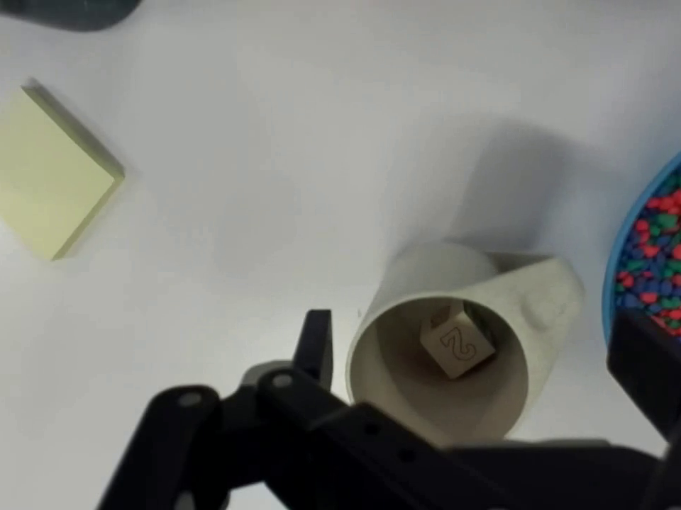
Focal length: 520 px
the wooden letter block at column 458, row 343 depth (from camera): 28.9 centimetres
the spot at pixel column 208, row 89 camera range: 31.0 centimetres
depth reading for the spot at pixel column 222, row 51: 30.3 centimetres
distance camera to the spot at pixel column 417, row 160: 29.2 centimetres
